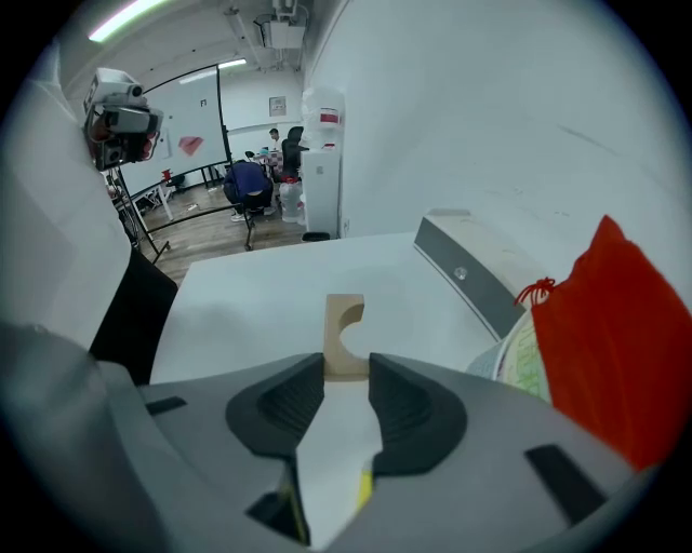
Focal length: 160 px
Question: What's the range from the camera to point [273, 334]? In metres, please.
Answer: 0.172m

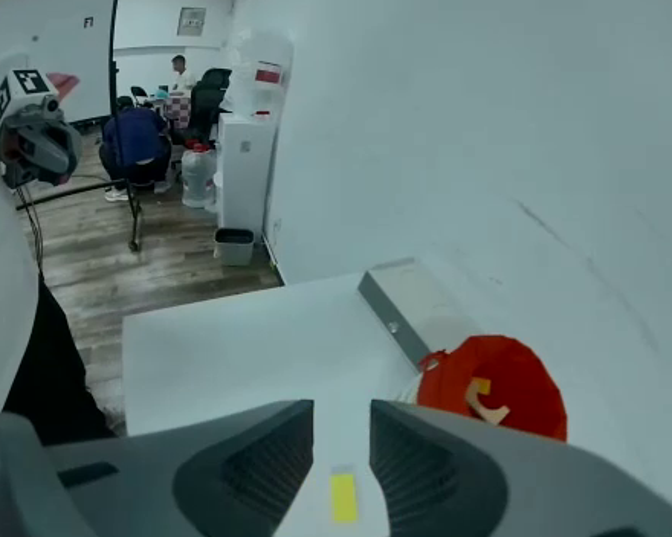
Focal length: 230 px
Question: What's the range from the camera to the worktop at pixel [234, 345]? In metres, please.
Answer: 0.331m

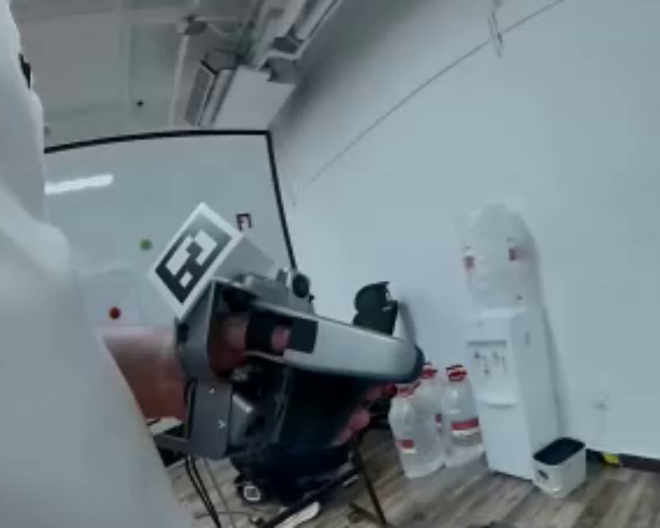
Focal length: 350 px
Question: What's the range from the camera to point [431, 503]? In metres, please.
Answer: 1.310m

